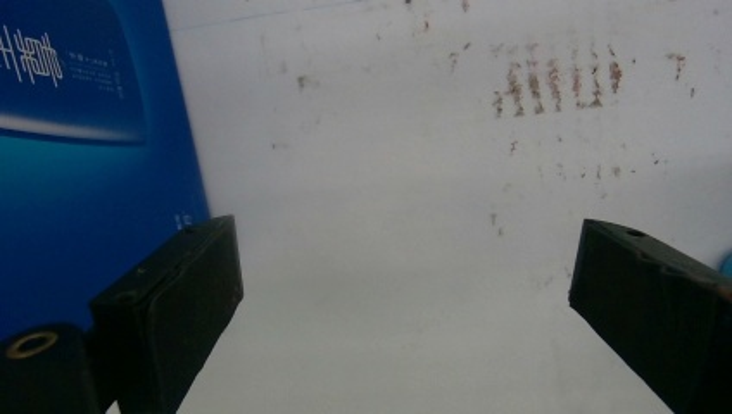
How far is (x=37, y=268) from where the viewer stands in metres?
0.129

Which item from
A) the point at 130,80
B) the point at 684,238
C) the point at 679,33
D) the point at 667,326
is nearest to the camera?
the point at 667,326

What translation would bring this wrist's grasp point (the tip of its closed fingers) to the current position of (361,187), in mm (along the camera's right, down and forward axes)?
(-13, -20, 124)

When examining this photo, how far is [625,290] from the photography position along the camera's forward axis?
0.256ft

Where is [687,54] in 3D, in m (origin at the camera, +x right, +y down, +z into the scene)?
(0.179, -0.086, 0.207)

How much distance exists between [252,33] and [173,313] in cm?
20.1

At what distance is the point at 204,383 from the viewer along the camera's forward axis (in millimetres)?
278

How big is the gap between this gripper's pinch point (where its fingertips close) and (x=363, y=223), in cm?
12.9

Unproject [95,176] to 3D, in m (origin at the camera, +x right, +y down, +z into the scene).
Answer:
(-0.115, -0.013, 0.158)

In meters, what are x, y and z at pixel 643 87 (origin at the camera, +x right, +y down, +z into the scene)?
(0.158, -0.069, 0.212)

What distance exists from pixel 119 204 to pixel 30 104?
0.052m

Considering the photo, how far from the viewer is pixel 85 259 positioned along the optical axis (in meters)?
0.148

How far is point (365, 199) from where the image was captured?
0.783 ft

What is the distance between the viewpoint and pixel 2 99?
124 millimetres

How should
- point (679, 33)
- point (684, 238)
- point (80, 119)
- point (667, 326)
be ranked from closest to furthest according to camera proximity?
point (667, 326), point (80, 119), point (679, 33), point (684, 238)

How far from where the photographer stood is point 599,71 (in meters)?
0.213

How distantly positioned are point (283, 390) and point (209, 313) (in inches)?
8.78

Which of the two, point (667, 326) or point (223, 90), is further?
point (223, 90)

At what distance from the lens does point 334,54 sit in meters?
0.222

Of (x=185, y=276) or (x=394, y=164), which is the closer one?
(x=185, y=276)

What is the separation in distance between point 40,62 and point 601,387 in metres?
0.352

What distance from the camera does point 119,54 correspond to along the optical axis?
180 millimetres

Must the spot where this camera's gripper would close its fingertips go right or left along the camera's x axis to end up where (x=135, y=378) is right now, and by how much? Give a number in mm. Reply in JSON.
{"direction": "left", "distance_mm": 48}

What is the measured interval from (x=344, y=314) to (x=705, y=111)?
24.9 centimetres

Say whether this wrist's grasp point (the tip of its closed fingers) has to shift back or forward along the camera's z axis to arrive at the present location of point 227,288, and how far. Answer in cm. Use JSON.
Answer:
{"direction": "back", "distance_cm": 2.2}

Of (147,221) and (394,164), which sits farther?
(394,164)

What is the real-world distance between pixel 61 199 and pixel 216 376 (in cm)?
18.6
